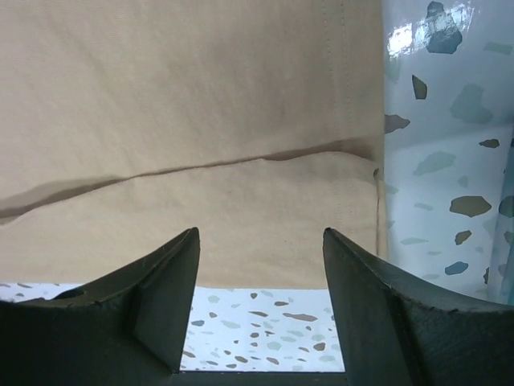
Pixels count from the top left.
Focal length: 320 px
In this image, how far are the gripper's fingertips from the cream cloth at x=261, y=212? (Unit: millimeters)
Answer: 59 mm
